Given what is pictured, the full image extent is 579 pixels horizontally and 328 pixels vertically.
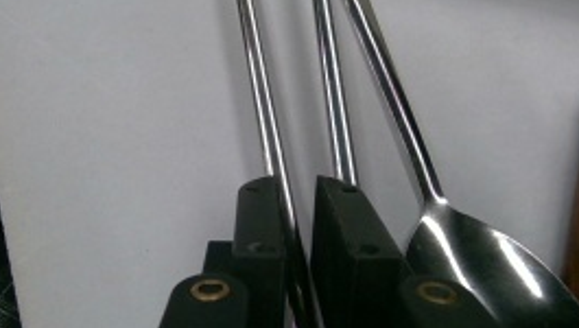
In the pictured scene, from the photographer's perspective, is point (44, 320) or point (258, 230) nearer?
point (258, 230)

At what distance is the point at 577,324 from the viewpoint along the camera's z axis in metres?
0.081

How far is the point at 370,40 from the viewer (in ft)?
0.461

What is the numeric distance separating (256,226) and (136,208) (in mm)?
49

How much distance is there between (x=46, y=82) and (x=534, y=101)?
0.136m

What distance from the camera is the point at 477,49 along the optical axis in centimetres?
14.2

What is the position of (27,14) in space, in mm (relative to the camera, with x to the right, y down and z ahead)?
(-79, -45, 138)

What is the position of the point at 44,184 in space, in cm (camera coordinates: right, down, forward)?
(-6.4, 0.5, 11.8)

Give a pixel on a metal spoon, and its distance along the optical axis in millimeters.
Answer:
(497, 278), 88 millimeters

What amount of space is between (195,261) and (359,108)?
6.0cm

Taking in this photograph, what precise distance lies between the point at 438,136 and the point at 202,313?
0.090 meters

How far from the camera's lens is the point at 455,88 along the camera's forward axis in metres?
0.136

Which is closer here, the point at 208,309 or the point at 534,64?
the point at 208,309

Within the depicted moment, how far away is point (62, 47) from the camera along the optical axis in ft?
0.441

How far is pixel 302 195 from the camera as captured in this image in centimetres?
10.7

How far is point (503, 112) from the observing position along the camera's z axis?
0.440 feet

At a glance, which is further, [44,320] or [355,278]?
[44,320]

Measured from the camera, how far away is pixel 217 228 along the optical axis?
0.383 feet
